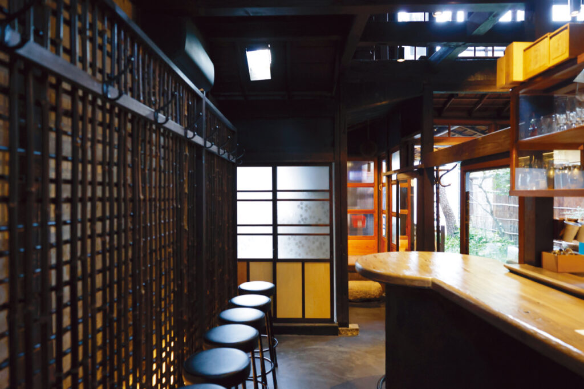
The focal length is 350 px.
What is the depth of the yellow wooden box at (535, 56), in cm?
227.0
